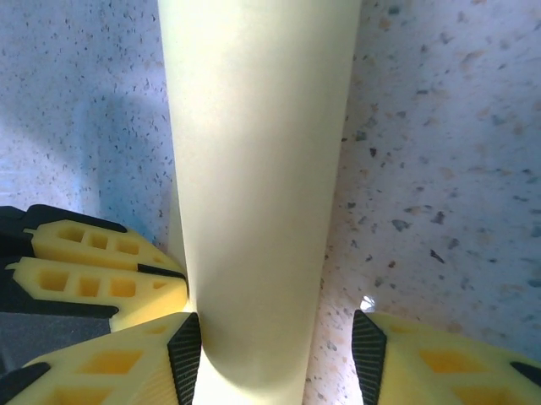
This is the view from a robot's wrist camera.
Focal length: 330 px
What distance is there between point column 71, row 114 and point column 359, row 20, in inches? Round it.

Around 7 in

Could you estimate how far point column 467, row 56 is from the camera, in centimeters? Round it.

Around 7 cm

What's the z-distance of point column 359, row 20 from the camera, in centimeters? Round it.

Around 9 cm

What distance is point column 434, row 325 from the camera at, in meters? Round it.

Around 0.09 m

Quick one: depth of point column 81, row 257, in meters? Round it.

Around 0.13 m

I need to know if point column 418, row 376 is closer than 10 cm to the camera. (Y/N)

Y

